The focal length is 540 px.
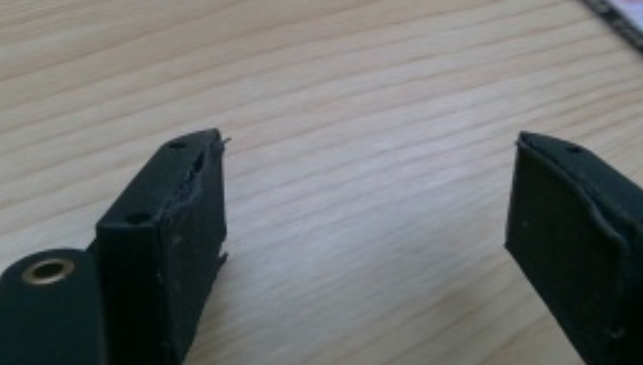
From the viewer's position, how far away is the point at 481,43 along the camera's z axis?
0.159 metres

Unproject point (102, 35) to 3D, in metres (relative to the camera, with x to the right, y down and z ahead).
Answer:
(-0.059, -0.040, 0.141)

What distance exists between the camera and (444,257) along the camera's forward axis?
4.70 inches

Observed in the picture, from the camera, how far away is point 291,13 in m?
0.155

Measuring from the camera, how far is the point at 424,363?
107 mm

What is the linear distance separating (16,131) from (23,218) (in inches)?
0.93

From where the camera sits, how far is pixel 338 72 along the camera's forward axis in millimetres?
145

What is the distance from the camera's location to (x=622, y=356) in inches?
2.78

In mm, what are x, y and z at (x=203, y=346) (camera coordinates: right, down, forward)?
(-22, 31, 103)

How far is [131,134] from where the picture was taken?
12.6cm

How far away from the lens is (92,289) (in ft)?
0.200

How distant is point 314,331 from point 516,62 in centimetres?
10.0

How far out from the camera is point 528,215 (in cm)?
8.8

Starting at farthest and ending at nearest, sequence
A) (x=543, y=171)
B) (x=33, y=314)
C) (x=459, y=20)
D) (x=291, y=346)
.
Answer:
(x=459, y=20), (x=291, y=346), (x=543, y=171), (x=33, y=314)

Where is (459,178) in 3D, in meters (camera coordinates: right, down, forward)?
(0.034, -0.001, 0.131)

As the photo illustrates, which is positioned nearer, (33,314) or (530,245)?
(33,314)

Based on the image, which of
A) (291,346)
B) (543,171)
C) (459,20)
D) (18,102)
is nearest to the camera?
(543,171)

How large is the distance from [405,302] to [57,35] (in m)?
0.112

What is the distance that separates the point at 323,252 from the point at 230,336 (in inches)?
1.02

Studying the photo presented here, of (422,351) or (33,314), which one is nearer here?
(33,314)

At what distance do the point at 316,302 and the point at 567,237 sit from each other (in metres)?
0.052

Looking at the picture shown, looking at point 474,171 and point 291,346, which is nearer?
point 291,346

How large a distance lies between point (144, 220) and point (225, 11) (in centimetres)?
10.1
